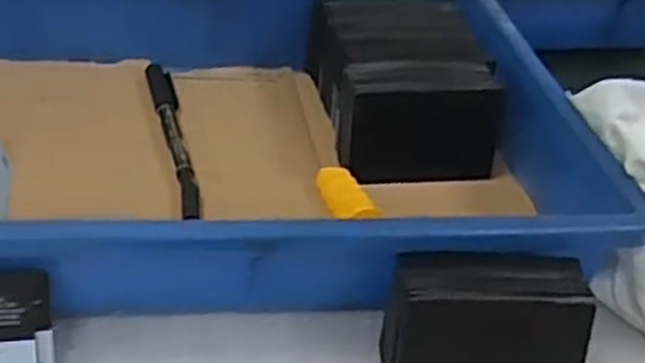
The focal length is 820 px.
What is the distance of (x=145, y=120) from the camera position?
0.476 meters

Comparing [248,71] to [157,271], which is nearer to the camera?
[157,271]

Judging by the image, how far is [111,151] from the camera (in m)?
0.453

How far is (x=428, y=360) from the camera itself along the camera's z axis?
370mm

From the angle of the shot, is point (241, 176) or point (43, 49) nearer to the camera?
point (241, 176)

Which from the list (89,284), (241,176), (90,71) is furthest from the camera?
(90,71)

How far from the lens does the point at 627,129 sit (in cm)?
42.4

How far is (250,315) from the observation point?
0.405 metres

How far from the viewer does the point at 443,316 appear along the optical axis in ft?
1.205

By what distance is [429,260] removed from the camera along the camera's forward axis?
0.378 metres

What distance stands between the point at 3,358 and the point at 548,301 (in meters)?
0.238

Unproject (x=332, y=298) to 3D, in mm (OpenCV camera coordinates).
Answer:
(5, 57, 405)

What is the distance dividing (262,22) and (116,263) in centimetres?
23.3

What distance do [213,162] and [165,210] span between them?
5.1 cm

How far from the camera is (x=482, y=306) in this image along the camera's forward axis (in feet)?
1.215

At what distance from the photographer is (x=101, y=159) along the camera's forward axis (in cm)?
44.8

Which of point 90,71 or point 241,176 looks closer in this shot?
point 241,176

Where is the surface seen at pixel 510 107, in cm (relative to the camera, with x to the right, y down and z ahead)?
(10.8, -4.2, 50.0)

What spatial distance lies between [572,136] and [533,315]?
0.382 ft

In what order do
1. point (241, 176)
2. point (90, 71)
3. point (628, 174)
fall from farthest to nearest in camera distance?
point (90, 71) → point (241, 176) → point (628, 174)

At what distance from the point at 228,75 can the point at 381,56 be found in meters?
0.110

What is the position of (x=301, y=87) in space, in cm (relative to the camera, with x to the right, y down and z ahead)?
(-1.5, -6.1, 54.3)

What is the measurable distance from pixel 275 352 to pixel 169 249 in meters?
0.071
